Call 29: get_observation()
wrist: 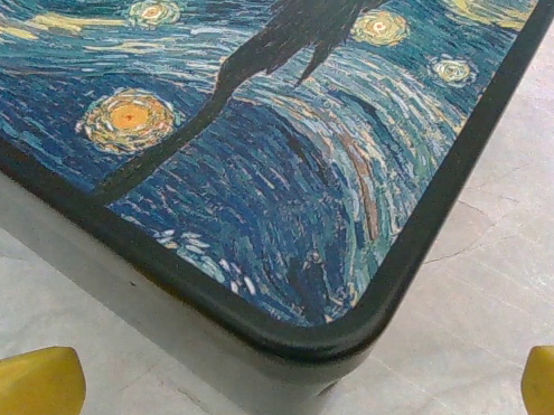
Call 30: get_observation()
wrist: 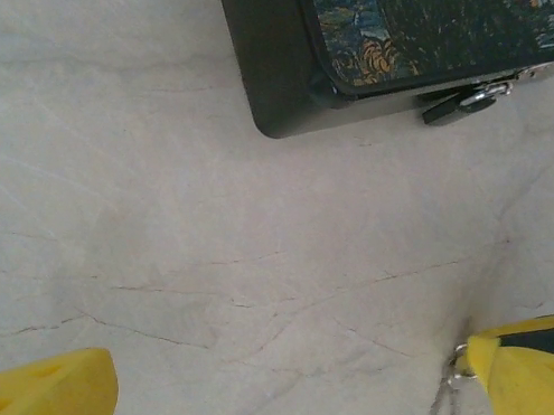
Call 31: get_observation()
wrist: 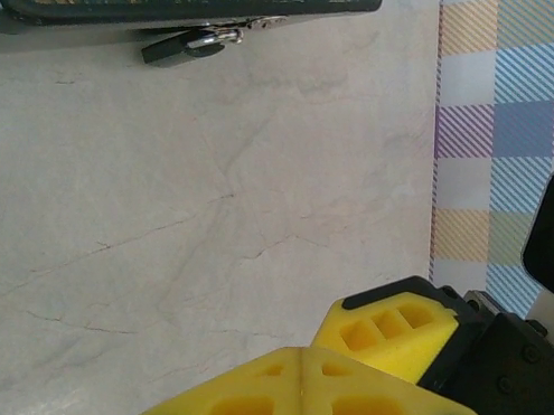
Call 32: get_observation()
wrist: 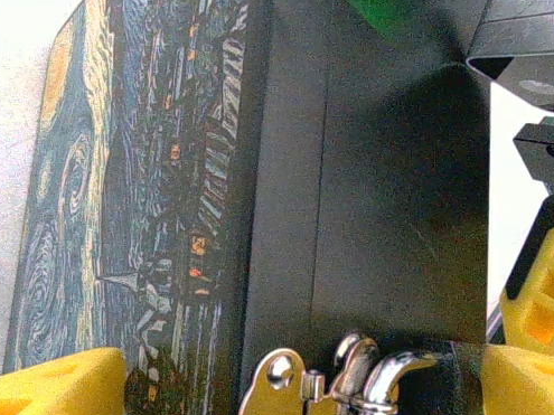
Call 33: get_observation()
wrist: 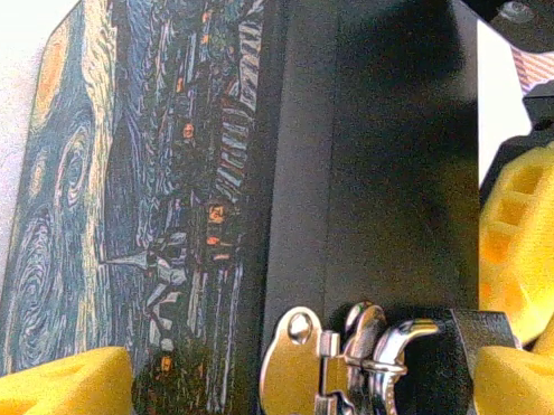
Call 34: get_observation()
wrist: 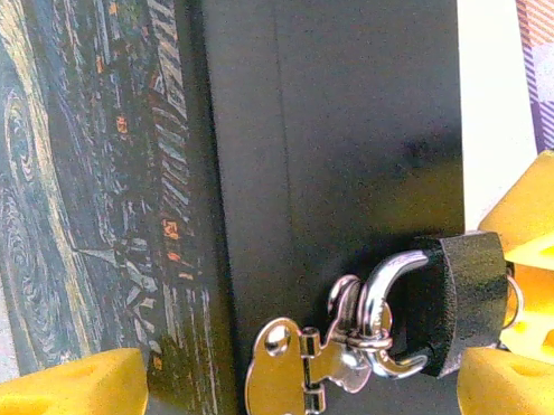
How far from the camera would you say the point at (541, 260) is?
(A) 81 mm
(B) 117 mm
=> (B) 117 mm
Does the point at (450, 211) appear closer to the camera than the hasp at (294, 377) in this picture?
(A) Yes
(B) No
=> (B) No
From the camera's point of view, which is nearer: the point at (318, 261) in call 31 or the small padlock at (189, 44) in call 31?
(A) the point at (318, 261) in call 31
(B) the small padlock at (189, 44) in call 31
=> (B) the small padlock at (189, 44) in call 31
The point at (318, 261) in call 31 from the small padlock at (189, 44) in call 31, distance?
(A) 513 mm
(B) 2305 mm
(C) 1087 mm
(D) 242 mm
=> (D) 242 mm
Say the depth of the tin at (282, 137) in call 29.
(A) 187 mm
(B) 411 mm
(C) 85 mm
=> (C) 85 mm
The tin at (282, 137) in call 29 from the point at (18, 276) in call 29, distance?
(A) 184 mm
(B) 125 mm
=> (B) 125 mm
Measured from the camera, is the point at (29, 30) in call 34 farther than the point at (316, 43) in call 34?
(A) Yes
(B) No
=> (A) Yes
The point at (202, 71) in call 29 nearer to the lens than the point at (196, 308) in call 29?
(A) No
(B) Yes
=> (A) No
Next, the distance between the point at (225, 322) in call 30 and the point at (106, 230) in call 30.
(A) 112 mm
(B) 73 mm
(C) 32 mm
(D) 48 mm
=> (B) 73 mm
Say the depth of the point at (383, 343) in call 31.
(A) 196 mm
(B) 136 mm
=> (B) 136 mm
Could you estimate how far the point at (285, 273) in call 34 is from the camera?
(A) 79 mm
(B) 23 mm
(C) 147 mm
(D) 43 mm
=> (A) 79 mm
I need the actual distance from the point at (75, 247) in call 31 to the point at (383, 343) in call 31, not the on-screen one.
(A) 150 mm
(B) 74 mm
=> (A) 150 mm
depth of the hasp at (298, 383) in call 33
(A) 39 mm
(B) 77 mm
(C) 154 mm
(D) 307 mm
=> (B) 77 mm
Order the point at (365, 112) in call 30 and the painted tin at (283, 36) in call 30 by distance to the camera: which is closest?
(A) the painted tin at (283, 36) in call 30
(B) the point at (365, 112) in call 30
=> (A) the painted tin at (283, 36) in call 30
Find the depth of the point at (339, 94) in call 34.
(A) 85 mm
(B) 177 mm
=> (A) 85 mm
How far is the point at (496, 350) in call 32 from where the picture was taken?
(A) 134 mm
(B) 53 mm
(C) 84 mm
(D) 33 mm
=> (C) 84 mm
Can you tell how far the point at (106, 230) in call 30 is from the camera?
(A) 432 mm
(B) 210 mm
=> (B) 210 mm
